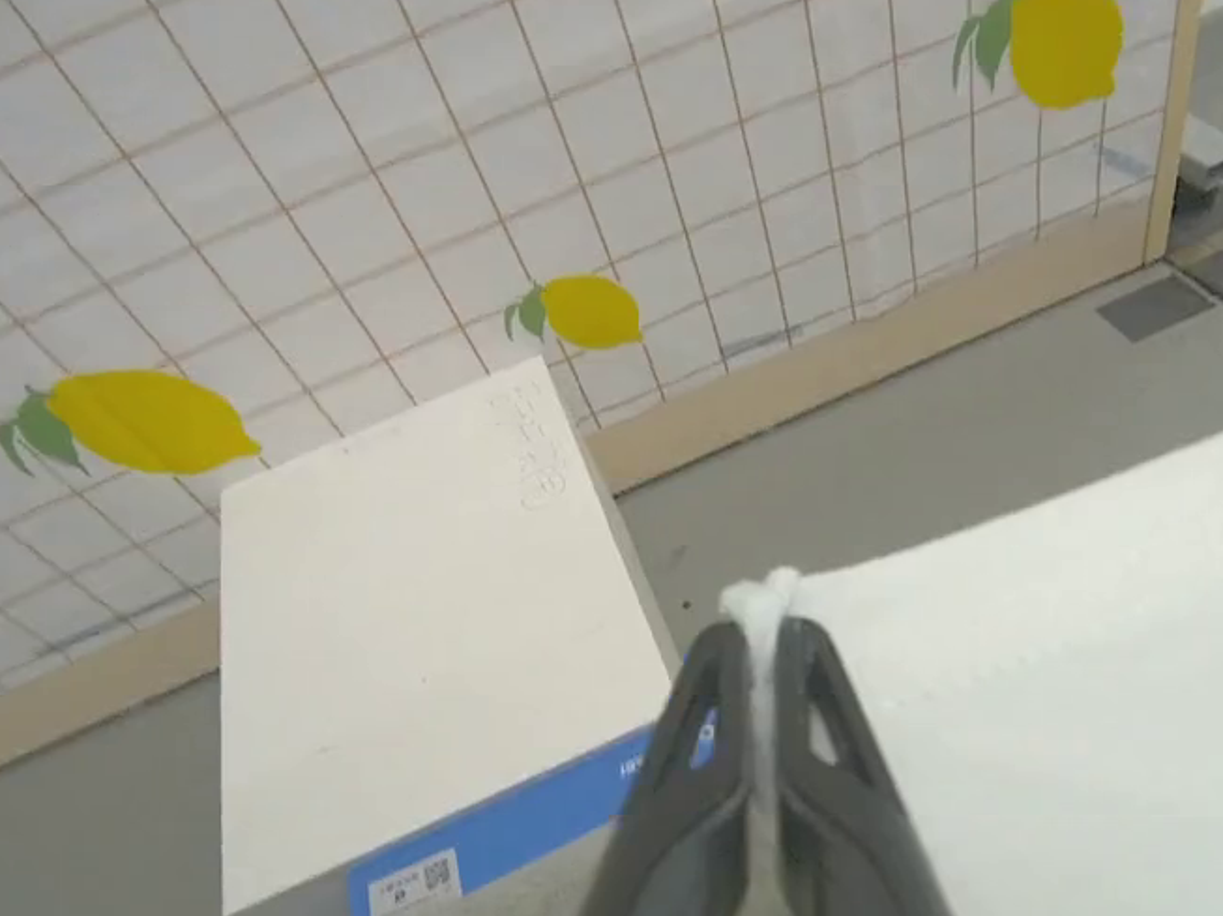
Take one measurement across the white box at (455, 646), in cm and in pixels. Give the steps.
Physical size ≈ 22.9 cm
Edges: (221, 746), (639, 568)
Size in pixels = √((639 − 221)² + (746 − 568)²) = 454 px
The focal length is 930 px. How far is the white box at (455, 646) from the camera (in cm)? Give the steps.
Distance from the camera = focal length × physical size ÷ size in pixels = 930 × 22.9 ÷ 454 = 46.9 cm
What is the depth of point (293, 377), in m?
0.54
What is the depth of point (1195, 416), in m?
0.63
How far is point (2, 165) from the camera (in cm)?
41.5
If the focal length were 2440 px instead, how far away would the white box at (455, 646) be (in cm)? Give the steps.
Distance from the camera = focal length × physical size ÷ size in pixels = 2440 × 22.9 ÷ 454 = 123.1 cm
